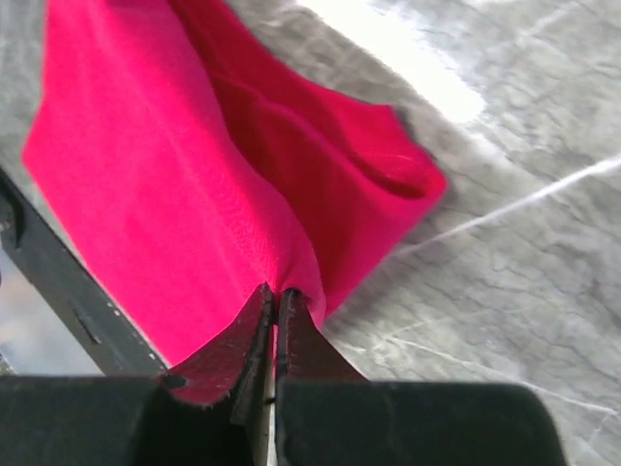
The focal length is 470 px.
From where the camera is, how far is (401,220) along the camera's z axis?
178 mm

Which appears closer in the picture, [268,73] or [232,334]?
[232,334]

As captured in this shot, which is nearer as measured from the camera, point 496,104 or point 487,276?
point 496,104

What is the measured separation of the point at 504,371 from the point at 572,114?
0.104 metres

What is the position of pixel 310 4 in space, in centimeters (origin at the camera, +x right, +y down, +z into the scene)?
(0.0, -9.0, 18.3)

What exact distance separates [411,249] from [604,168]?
7.6cm

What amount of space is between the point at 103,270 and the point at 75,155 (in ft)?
0.255

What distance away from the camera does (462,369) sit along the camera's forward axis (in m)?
0.204

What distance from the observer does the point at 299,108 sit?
194 mm

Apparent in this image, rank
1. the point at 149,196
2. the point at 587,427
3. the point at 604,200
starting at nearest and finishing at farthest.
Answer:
the point at 604,200, the point at 587,427, the point at 149,196

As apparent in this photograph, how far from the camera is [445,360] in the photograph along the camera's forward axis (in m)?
0.208

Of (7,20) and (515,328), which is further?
(7,20)

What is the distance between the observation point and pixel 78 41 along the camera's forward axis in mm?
257

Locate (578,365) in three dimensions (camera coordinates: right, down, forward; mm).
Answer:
(98, 48, 172)

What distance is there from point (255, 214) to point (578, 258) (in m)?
0.109

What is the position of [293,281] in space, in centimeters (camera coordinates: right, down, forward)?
(-0.5, 1.5, 14.6)

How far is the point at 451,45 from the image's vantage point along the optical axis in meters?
0.157

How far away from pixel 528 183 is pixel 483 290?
47 mm

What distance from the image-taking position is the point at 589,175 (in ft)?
0.482

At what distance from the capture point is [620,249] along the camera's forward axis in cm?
14.9

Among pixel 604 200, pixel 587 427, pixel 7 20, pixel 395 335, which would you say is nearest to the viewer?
pixel 604 200

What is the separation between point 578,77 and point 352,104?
7.7 centimetres

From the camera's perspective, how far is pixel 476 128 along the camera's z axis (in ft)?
0.533
